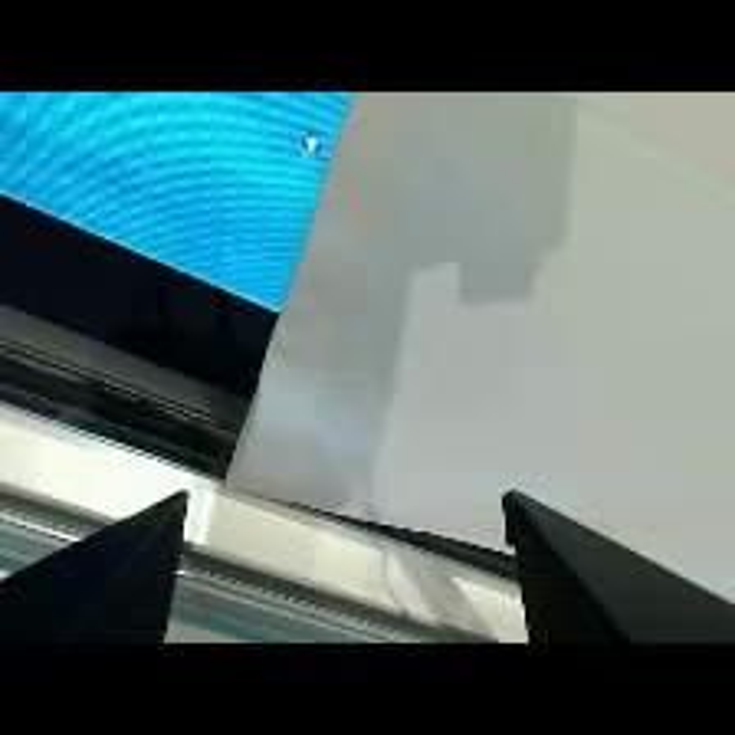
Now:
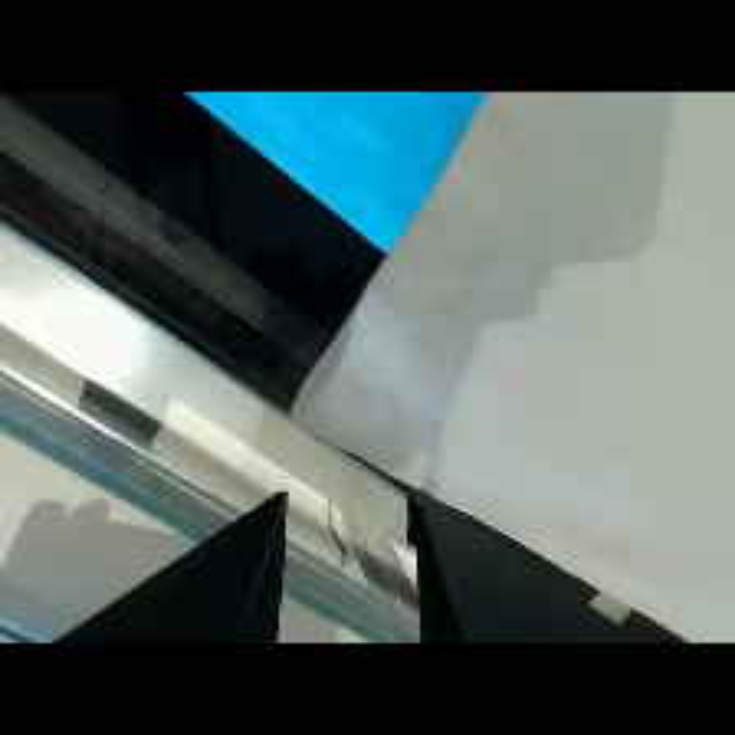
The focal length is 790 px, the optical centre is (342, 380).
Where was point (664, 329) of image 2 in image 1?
[558, 317]
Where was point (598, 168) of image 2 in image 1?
[446, 196]
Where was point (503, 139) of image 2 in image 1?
[353, 196]
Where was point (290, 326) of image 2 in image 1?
[219, 404]
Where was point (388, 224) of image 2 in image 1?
[276, 295]
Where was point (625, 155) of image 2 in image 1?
[466, 179]
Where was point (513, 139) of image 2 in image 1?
[362, 194]
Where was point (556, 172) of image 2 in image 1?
[409, 210]
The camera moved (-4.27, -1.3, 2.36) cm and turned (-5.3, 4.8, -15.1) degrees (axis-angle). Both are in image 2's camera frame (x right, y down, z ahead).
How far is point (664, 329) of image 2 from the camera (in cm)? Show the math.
Same point in image 1: (558, 317)
Lens distortion: small
Corrected for the turn = (558, 317) rotated by (5.3, -4.8, 15.1) degrees = (509, 295)
Parallax in x = 509 - 664 = -155 px
Pixels from centre = 509 - 342 = 167 px
Depth = (focal length · move right - pixels from centre · move ahead) / parallax = (790 · (-4.27) - 167 · 2.36) / (-155) = (-3373.3 - 394.12) / (-155) = -3767.42 / (-155) = 24.3 cm
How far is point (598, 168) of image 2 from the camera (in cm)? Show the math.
Same point in image 1: (446, 196)
Lens distortion: small
Corrected for the turn = (446, 196) rotated by (5.3, -4.8, 15.1) degrees = (436, 146)
Parallax in x = 436 - 598 = -162 px
Pixels from centre = 436 - 342 = 94 px
Depth = (focal length · move right - pixels from centre · move ahead) / parallax = (790 · (-4.27) - 94 · 2.36) / (-162) = (-3373.3 - 221.84) / (-162) = -3595.14 / (-162) = 22.2 cm
